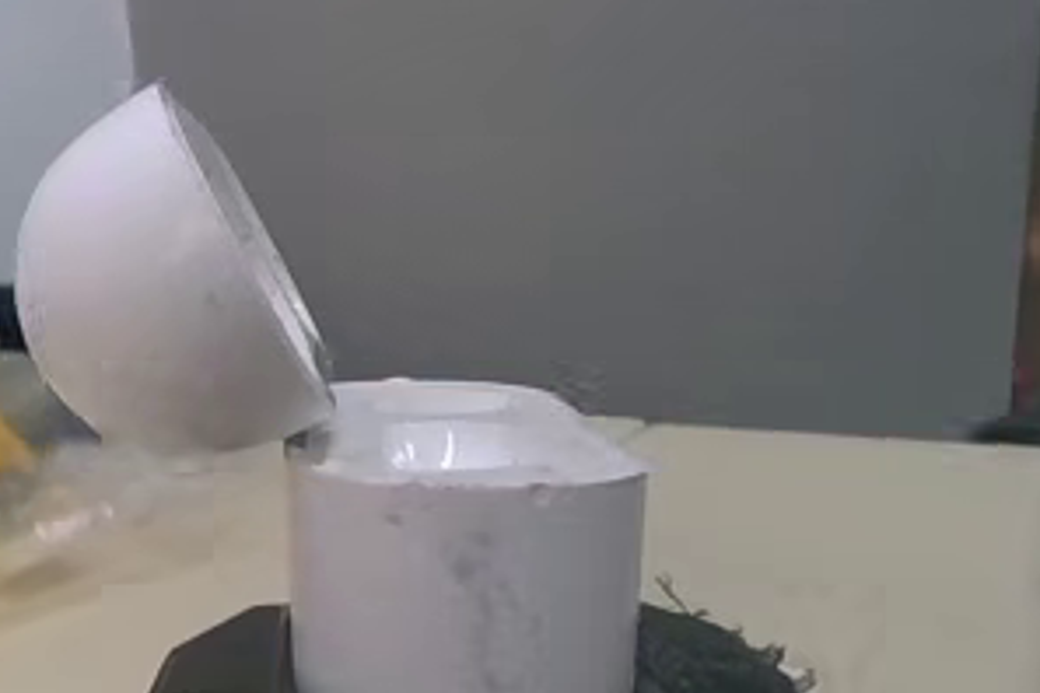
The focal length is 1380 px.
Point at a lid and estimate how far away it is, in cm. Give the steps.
Position in the image: (166, 320)
Endpoints: (71, 145), (232, 448)
Size in the image = sqrt((232 - 71)^2 + (448 - 145)^2) = 343 px
True size: about 2.0 cm
Distance from the camera = focal length * true size / size in the image = 1380 * 2.0 / 343 = 8.0 cm
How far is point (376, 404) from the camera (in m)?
0.080
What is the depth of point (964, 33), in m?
0.842
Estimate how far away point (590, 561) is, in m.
0.075
